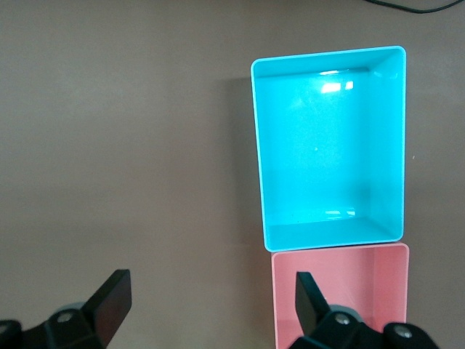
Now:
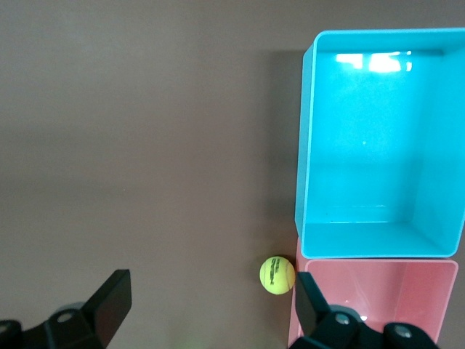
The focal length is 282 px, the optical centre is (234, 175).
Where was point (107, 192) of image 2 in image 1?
[97, 211]
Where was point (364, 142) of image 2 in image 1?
[315, 149]
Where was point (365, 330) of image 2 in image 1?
on the gripper
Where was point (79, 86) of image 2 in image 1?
[70, 122]
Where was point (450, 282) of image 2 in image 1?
[404, 265]
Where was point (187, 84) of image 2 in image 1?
[159, 113]
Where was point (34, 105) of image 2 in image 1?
[34, 141]
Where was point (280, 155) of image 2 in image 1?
[243, 166]
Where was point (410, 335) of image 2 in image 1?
on the gripper
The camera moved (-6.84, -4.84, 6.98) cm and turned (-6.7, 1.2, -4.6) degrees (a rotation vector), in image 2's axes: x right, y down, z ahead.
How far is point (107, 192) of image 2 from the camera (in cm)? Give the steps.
Match in image 1: (97, 211)
Lens distortion: small
Corrected for the turn = (97, 211) rotated by (6.7, -1.2, 4.6) degrees = (89, 167)
Shift in y = 167 - 192 = -25 px
Pixels from centre = 167 - 175 = -8 px
Depth = (focal length * move down - pixels from centre * move ahead) / shift = (282 * (-4.84) - (-8) * 6.98) / (-25) = (-1364.88 - (-55.84)) / (-25) = -1309.04 / (-25) = 52.4 cm
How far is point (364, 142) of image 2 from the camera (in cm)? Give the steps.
Match in image 1: (315, 149)
Lens distortion: small
Corrected for the turn = (315, 149) rotated by (6.7, -1.2, 4.6) degrees = (313, 122)
Shift in x = 313 - 364 = -51 px
Pixels from centre = 313 - 234 = 79 px
Depth = (focal length * move right - pixels from centre * move ahead) / shift = (282 * (-6.84) - 79 * 6.98) / (-51) = (-1928.88 - 551.42) / (-51) = -2480.3 / (-51) = 48.6 cm
